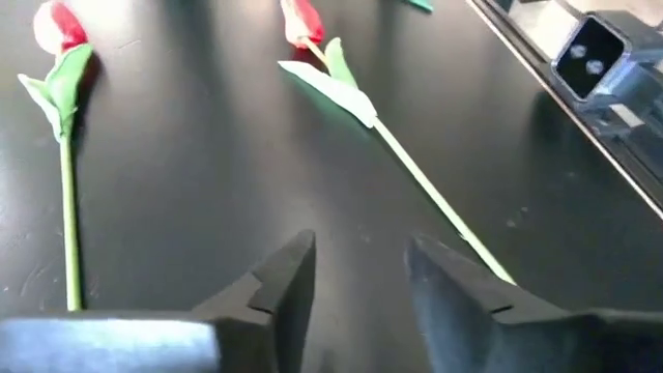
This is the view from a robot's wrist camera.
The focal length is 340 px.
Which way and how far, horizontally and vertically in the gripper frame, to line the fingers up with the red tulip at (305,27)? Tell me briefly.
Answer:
Shift 3.4 cm to the left and 8.6 cm up.
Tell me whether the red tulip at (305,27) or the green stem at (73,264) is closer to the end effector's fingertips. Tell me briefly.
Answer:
Closer one's the green stem.
